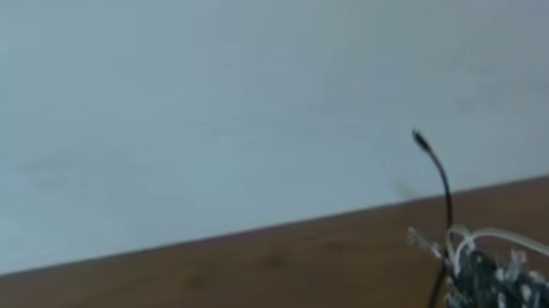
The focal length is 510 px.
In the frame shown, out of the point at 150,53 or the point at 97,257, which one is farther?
the point at 97,257

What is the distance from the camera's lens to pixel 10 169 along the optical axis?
1.915 ft

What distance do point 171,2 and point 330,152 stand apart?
0.907 feet

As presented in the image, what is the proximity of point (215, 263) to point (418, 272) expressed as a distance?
0.225 m

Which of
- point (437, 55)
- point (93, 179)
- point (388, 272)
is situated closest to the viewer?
point (388, 272)

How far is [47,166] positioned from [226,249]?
9.69 inches

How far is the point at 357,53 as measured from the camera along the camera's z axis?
640 mm

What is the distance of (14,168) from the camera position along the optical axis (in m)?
0.585

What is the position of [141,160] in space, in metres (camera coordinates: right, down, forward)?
(-0.167, 0.008, 0.619)

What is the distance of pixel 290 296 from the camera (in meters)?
0.551

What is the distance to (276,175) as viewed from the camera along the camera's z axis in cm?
66.8

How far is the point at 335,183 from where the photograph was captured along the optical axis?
691 millimetres

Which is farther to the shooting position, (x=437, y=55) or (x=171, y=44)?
(x=437, y=55)

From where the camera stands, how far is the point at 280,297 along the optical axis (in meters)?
0.549

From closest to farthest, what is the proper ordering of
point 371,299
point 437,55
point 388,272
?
point 371,299
point 388,272
point 437,55

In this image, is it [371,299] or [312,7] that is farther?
[312,7]

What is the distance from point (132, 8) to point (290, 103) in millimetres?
224

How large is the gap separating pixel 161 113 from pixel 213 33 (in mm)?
114

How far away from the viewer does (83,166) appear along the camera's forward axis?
60.5 cm

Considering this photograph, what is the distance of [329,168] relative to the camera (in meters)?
0.682

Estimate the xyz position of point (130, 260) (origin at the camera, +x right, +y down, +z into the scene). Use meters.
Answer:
(-0.186, 0.137, 0.640)

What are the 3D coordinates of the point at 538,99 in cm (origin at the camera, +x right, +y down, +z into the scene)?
(33.6, -7.3, 71.8)

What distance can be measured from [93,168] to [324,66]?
1.025ft
